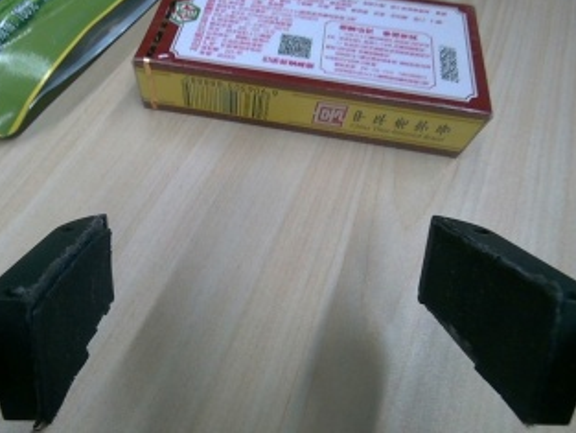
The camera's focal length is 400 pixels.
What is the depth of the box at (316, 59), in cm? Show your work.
Actual size ≈ 11.8 cm
Endpoints: (145, 35), (486, 84)
Apparent size = √((486 - 145)² + (84 - 35)²) = 345 px
Depth = focal length × actual size / apparent size = 400 × 11.8 / 345 = 13.7 cm
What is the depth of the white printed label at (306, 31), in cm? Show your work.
Actual size ≈ 9.8 cm
Endpoints: (198, 16), (469, 55)
Apparent size = √((469 - 198)² + (55 - 16)²) = 274 px
Depth = focal length × actual size / apparent size = 400 × 9.8 / 274 = 14.3 cm
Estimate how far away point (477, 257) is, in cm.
7.3
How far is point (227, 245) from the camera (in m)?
0.131
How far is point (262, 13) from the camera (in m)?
0.148
